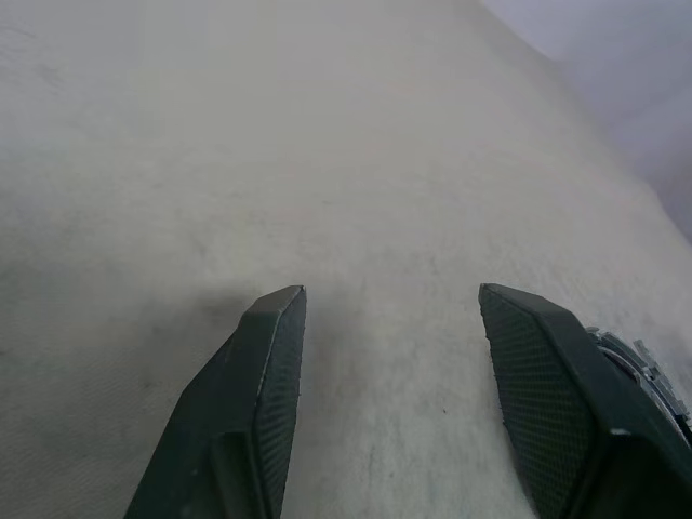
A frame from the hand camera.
### What's the extra depth of the surface at column 404, row 261 beyond the surface at column 227, row 234?
(A) 1 inch
(B) 6 inches
(C) 3 inches
(D) 2 inches
D

### depth from camera for the surface at column 119, row 134
Give it in inches.
5 inches.

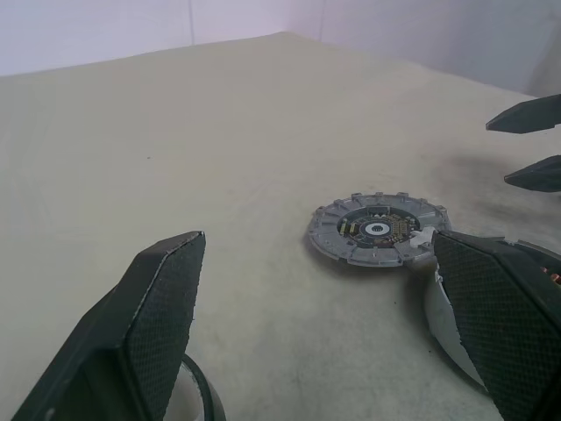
### depth from camera for the surface at column 332, row 267
(A) 5 inches
(B) 14 inches
(C) 24 inches
(D) 8 inches
D

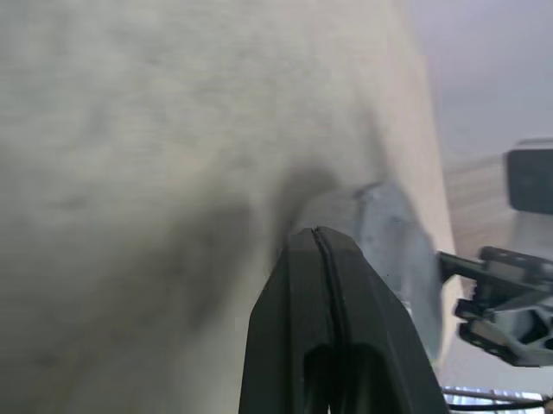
### depth from camera for the surface at column 136, row 172
(A) 12 inches
(B) 6 inches
(C) 3 inches
(D) 24 inches
C

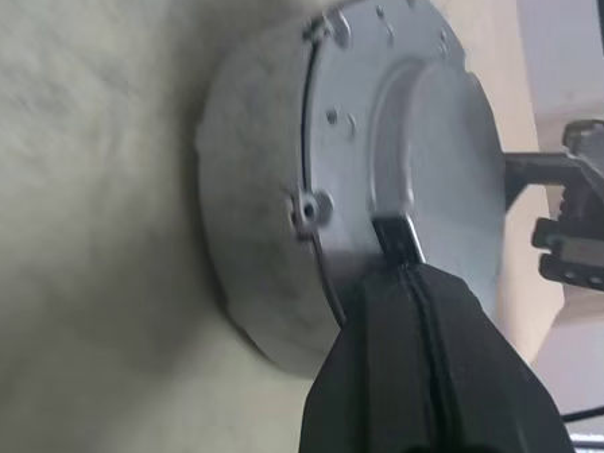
### depth from camera for the surface at column 66, row 158
(A) 15 inches
(B) 3 inches
(C) 33 inches
(D) 7 inches
B

